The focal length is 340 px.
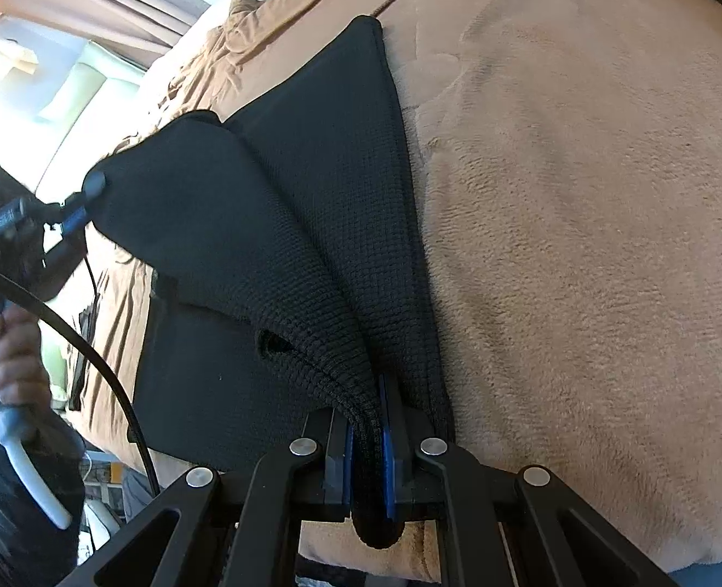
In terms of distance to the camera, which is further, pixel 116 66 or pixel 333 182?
pixel 116 66

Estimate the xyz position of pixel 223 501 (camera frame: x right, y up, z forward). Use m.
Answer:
(-0.032, -0.047, 0.064)

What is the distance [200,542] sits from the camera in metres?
0.050

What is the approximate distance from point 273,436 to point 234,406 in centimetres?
3.6

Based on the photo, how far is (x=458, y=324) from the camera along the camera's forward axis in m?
0.125

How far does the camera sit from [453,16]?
0.180 m

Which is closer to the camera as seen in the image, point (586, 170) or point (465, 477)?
point (465, 477)

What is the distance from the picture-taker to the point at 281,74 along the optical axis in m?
0.343

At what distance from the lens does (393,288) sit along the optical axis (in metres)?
0.136

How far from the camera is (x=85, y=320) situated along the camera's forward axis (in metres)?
0.633

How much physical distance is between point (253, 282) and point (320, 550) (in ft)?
0.452

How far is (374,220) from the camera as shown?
0.153m

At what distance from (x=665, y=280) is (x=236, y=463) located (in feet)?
0.698

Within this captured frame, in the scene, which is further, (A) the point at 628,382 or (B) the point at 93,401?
(B) the point at 93,401

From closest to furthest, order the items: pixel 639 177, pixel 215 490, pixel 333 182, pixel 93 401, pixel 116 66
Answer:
pixel 215 490
pixel 639 177
pixel 333 182
pixel 93 401
pixel 116 66

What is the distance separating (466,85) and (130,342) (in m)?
0.447

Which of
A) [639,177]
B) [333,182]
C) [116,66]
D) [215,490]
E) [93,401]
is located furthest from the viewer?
[116,66]

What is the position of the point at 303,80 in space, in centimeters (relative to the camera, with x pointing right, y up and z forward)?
(-4.7, 16.9, 23.7)

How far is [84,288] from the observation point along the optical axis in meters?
0.723

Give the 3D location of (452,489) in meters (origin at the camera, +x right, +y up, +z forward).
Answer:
(0.019, -0.042, 0.063)

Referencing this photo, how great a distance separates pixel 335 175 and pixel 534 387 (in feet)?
0.457

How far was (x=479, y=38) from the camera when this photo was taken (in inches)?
6.27

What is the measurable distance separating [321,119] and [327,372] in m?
0.167
